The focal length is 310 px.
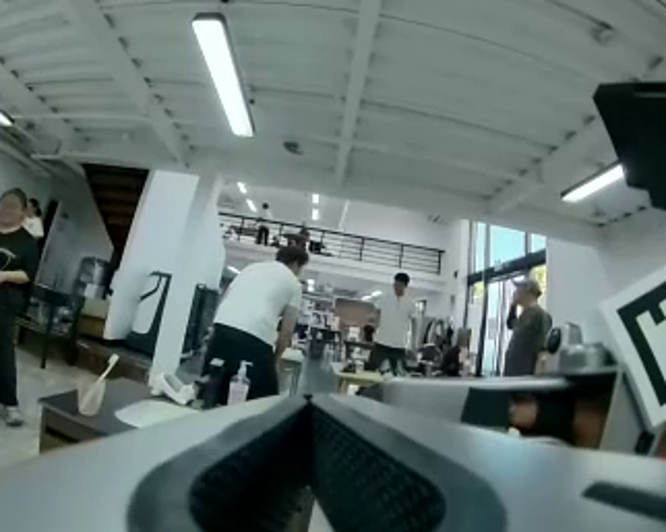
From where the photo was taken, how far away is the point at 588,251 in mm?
3515

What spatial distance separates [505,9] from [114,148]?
158.57 inches

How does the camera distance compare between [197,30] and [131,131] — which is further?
[131,131]

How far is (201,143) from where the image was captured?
10.157 feet

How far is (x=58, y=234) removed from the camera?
3657 mm

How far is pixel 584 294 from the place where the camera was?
351.1 centimetres

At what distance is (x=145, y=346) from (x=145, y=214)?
1.549m

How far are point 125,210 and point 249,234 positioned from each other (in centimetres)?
197.0

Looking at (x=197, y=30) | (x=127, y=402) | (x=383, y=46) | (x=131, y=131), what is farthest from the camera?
(x=131, y=131)

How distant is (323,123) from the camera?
250.6 centimetres

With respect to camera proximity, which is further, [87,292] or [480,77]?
[87,292]

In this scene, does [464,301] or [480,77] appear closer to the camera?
[480,77]

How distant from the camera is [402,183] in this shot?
10.782ft

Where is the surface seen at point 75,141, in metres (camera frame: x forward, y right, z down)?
(3.011, -3.231, -1.547)

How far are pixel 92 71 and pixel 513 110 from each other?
11.370 ft

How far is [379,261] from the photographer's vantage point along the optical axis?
162.31 inches

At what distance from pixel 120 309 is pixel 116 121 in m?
2.119

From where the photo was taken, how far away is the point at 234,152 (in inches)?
126.38

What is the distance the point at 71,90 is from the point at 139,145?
3.382 feet

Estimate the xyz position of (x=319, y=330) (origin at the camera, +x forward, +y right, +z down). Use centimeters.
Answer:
(402.2, -16.9, 83.7)

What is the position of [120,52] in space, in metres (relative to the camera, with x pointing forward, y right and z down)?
(1.716, -1.556, -1.583)

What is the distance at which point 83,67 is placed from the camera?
1.897 m

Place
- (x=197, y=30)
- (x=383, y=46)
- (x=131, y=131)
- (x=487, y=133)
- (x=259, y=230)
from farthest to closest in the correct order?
(x=259, y=230) > (x=131, y=131) > (x=487, y=133) > (x=383, y=46) > (x=197, y=30)
